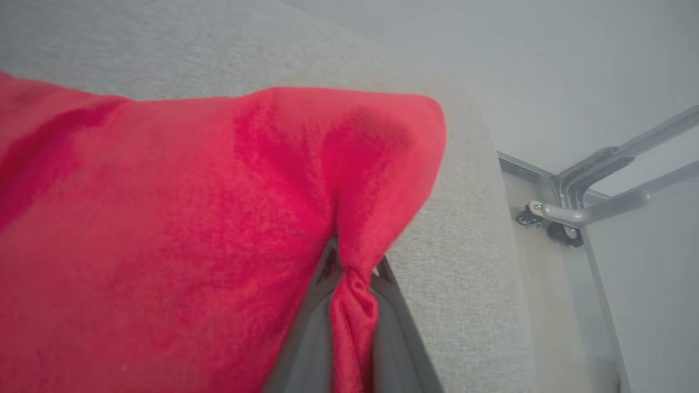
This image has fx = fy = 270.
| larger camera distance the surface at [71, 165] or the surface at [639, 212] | surface at [639, 212] |
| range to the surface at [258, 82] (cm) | 18.0 |
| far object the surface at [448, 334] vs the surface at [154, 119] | surface at [448, 334] |
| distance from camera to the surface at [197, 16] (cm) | 19.1 |
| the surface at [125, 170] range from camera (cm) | 11.1 |
